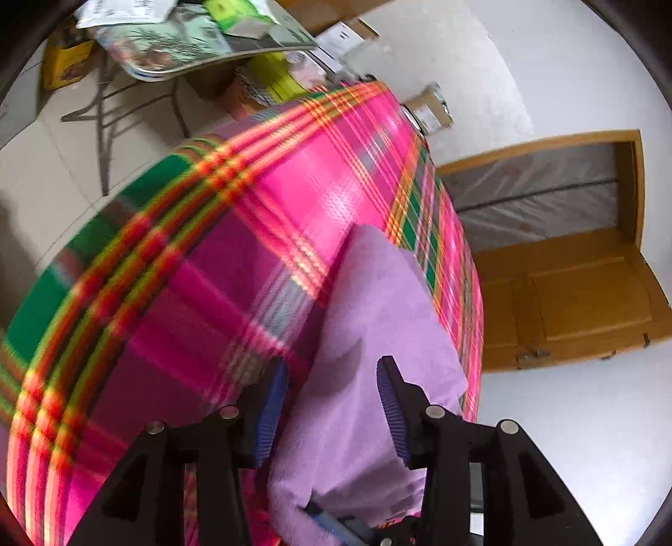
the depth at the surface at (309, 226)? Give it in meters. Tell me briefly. The range from the camera to the surface at (309, 226) is 0.16 meters.
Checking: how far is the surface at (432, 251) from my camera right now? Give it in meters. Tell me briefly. In this image, the depth of the surface at (432, 251) is roughly 0.37 meters.
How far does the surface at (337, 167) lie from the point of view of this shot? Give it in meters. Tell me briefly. Along the camera's viewing axis, the surface at (337, 167) is 0.20 meters out.
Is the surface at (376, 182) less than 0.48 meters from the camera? yep
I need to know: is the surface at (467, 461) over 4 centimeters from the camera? yep
